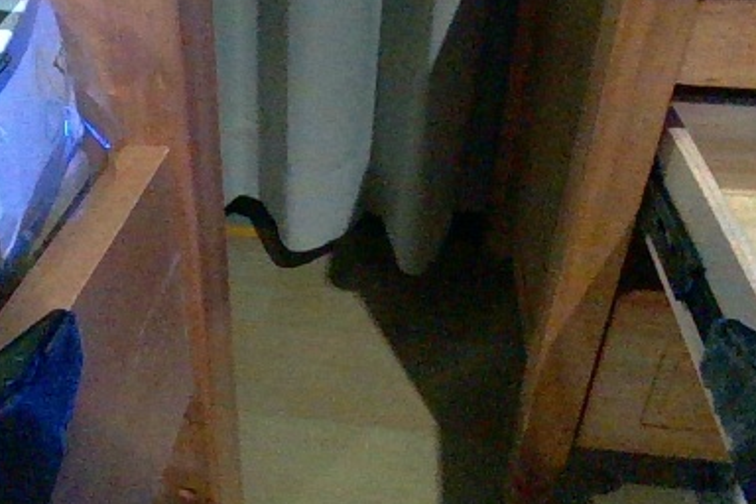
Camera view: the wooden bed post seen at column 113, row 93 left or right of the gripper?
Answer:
Left, I think.
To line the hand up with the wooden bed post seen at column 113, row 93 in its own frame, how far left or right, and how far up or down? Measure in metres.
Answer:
You'd move 0.101 metres to the left and 0.074 metres down.
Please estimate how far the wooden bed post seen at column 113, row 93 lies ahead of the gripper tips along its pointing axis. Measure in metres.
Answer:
0.249 metres ahead.
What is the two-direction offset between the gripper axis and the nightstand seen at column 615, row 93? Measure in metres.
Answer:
Aligning the claw with the nightstand seen at column 615, row 93 in the end effector's frame takes 0.149 metres to the right and 0.099 metres down.
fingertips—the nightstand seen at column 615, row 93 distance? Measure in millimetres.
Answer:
roughly 355 millimetres
